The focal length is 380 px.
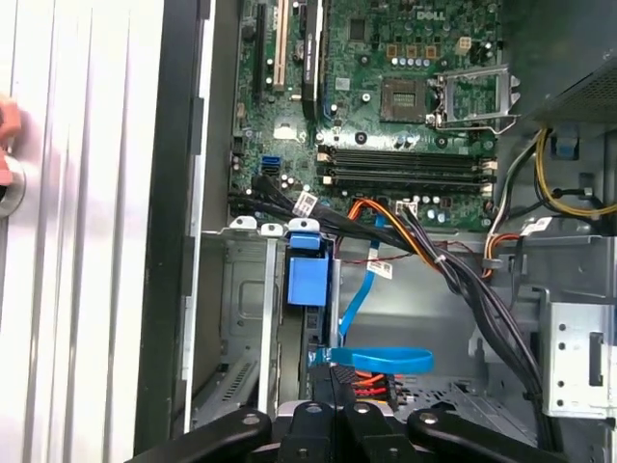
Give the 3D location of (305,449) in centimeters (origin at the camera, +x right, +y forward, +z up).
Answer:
(0.0, 9.1, -5.1)

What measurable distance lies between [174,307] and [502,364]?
0.921 ft

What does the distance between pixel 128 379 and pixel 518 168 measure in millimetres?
419

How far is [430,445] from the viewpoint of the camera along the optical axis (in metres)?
0.104

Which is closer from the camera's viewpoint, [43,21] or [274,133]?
[274,133]

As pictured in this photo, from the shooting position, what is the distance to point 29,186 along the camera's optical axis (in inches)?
15.08

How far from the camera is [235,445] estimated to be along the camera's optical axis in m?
0.098

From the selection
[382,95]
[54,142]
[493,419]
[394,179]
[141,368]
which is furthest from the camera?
[54,142]

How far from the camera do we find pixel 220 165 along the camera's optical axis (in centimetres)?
31.8

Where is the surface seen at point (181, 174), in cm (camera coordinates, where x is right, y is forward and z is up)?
(-6.5, 20.0, 3.2)

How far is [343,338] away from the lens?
0.295 meters

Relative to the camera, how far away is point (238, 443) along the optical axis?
99mm

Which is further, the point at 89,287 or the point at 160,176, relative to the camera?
the point at 89,287

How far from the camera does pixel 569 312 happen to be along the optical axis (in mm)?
202

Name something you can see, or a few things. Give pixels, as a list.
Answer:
- looped blue data cable (381,360)

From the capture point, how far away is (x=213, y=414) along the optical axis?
0.767ft

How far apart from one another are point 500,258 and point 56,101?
455mm

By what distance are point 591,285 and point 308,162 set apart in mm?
233
